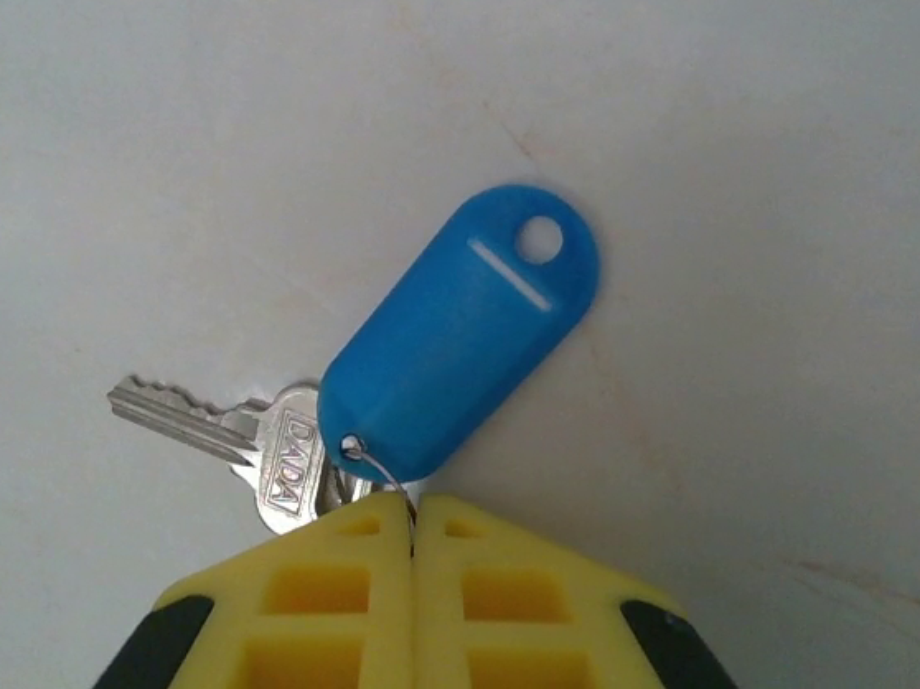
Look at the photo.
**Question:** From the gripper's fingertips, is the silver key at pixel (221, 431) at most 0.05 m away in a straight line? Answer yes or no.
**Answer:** Yes

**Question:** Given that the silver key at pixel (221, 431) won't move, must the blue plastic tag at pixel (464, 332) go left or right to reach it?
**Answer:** Left

